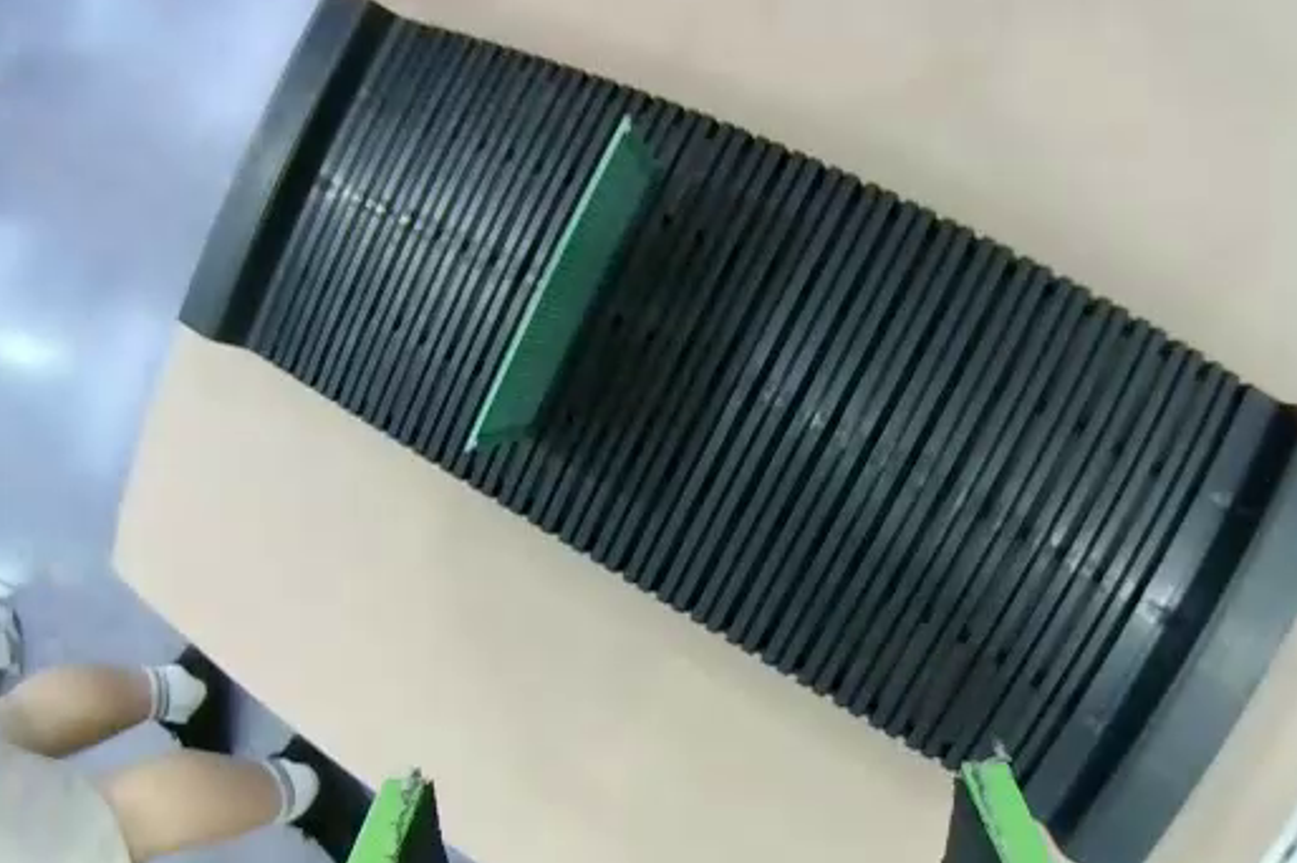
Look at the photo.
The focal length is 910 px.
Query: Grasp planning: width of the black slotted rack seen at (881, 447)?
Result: Around 17.8 cm.
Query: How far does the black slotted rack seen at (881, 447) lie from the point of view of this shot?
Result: Around 32.6 cm.
